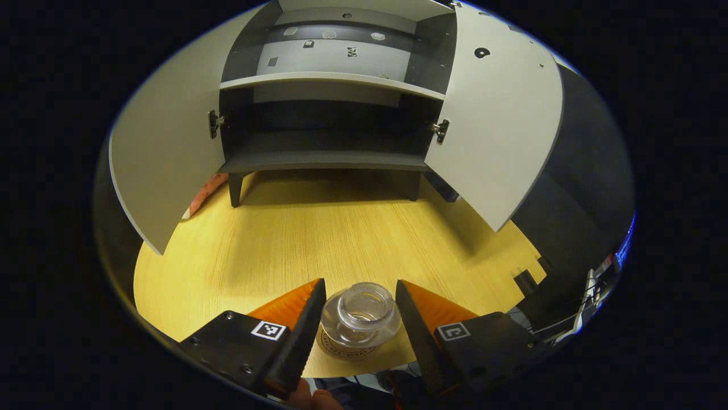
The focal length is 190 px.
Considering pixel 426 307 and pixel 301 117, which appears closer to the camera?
pixel 426 307

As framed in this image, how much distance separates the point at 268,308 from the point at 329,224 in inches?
10.69

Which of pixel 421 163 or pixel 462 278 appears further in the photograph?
pixel 421 163

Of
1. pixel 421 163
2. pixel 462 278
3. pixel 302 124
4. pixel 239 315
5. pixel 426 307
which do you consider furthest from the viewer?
pixel 302 124

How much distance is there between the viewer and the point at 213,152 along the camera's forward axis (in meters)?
0.219

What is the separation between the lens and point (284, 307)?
9.1 cm

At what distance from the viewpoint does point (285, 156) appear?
324 mm

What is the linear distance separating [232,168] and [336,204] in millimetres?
245

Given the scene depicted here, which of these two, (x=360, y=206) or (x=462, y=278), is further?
(x=360, y=206)

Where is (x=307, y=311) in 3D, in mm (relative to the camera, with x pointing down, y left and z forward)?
(73, 34, 91)

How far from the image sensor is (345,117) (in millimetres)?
528

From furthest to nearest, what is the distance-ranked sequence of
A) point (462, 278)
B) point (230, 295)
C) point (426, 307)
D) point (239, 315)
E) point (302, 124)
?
point (302, 124) → point (462, 278) → point (230, 295) → point (426, 307) → point (239, 315)

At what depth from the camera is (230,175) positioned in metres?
0.304

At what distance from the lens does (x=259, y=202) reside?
0.374 m

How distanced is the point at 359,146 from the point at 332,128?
18.6 cm

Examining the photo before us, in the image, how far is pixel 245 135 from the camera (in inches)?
16.01

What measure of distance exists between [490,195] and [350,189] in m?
0.328

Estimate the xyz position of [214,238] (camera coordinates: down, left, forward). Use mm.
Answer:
(71, 301, 269)

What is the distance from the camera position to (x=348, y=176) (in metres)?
0.511

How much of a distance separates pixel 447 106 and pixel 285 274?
45.7 centimetres

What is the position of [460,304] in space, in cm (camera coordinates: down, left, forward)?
(18.8, -16.5, 23.6)

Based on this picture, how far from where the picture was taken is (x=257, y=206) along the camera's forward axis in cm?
36.2

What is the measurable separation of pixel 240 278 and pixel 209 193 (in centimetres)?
29.1
